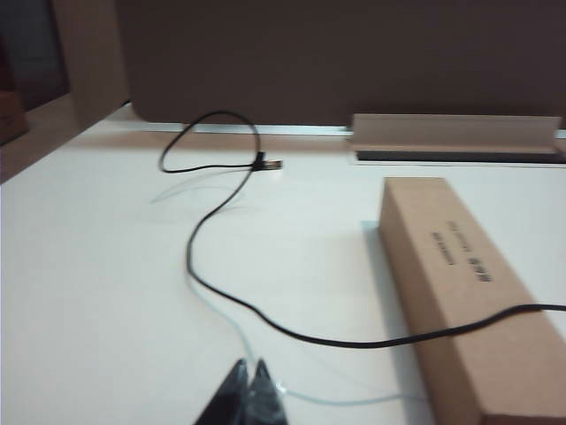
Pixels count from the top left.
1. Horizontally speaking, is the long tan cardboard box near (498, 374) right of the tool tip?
Yes
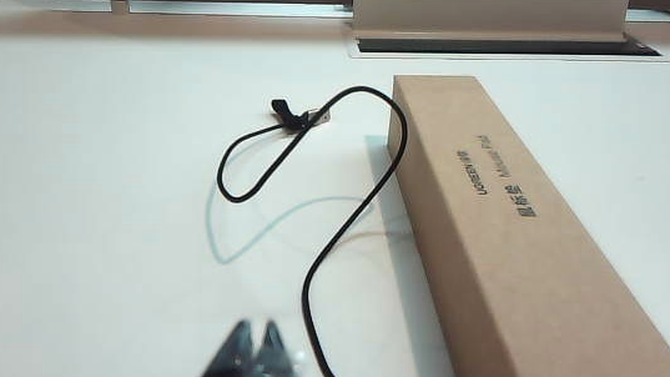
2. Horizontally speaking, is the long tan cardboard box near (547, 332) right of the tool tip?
Yes
